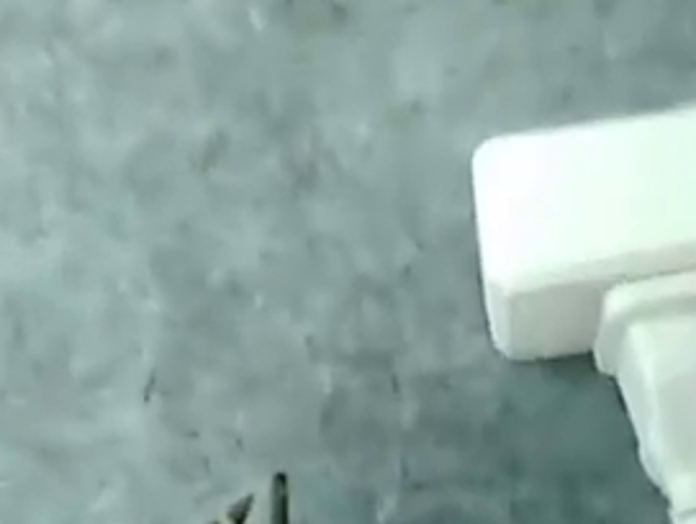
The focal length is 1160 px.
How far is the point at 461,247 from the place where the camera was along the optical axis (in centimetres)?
15.7

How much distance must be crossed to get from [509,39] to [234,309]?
0.05 metres

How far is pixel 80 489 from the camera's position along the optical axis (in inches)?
6.20

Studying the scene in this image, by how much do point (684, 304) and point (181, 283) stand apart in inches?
2.71

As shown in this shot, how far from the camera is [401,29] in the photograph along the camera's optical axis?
166mm

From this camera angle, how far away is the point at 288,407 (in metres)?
0.16

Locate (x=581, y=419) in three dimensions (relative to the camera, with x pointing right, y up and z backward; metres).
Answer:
(0.030, -0.021, -0.148)

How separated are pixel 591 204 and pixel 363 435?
0.143ft

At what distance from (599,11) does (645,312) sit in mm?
48

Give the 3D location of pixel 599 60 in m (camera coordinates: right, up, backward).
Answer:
(0.035, 0.028, -0.159)

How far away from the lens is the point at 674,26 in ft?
0.52

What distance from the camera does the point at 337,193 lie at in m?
0.16

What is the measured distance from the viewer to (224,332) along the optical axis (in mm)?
160

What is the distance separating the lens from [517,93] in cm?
16.0

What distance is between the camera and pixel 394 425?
153mm

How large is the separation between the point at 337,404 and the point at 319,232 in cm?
2.4

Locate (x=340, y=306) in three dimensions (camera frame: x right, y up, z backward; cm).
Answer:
(-0.1, -0.6, -15.8)
